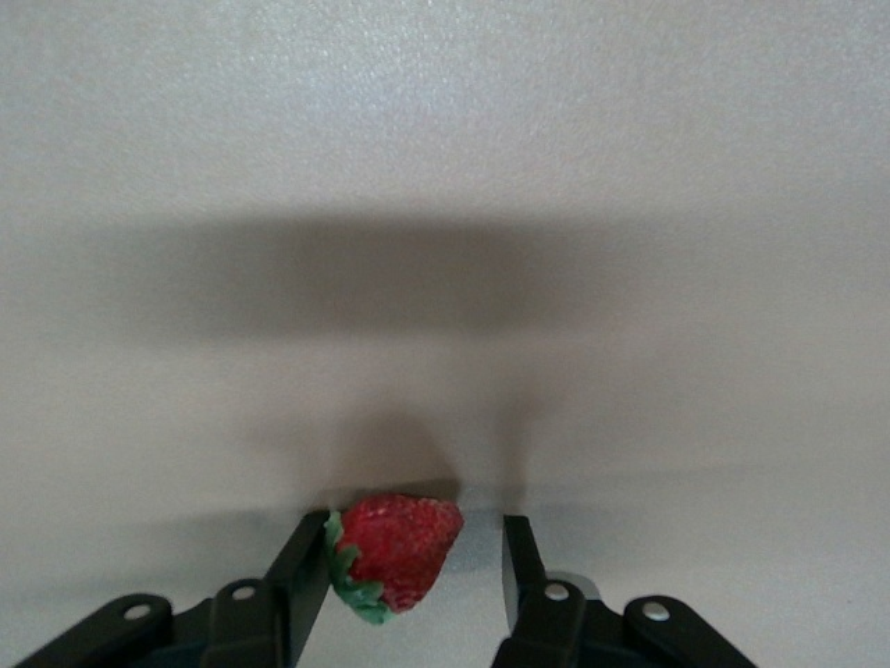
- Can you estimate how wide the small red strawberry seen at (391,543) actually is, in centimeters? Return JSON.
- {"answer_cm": 3.2}
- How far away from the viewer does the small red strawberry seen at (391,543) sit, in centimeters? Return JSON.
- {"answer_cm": 13.1}
